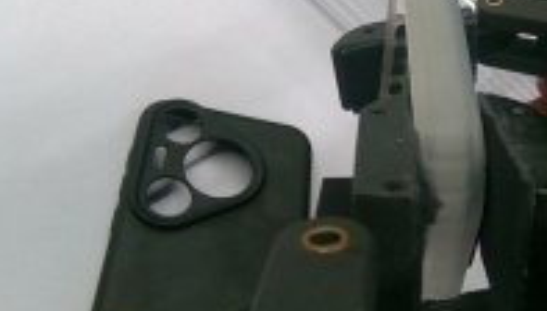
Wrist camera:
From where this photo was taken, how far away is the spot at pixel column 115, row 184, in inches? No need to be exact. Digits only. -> 10
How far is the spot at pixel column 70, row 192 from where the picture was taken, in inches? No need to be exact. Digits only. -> 10
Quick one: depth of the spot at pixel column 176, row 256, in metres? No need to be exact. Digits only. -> 0.24
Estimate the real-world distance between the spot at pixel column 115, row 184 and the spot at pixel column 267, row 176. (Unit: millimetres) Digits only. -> 62
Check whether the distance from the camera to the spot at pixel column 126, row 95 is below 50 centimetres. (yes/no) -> Yes
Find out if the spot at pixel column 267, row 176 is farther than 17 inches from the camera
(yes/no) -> No
